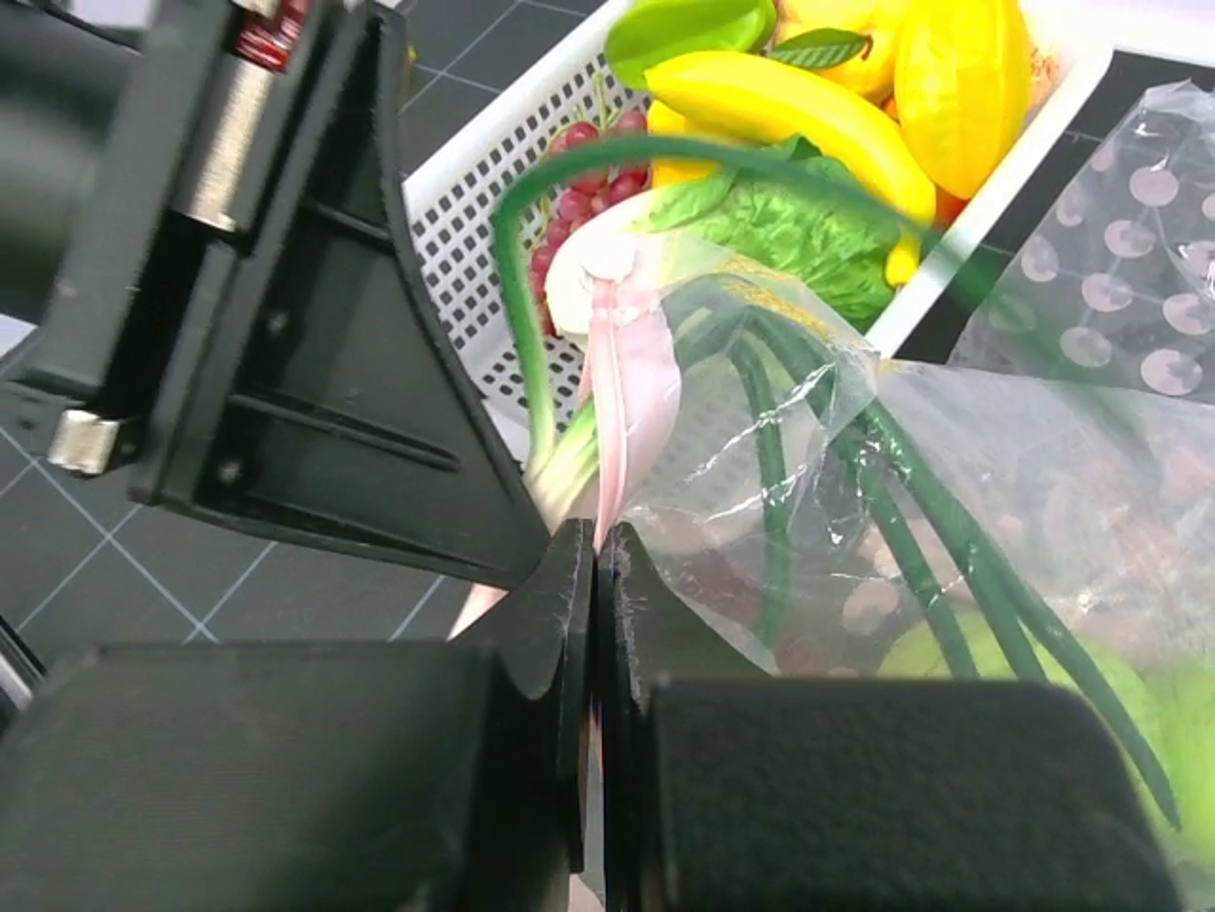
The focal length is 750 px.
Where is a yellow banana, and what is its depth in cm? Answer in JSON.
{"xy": [762, 99], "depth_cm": 35.8}
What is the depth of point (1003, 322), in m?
0.398
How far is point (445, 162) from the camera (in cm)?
40.3
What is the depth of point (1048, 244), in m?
0.415
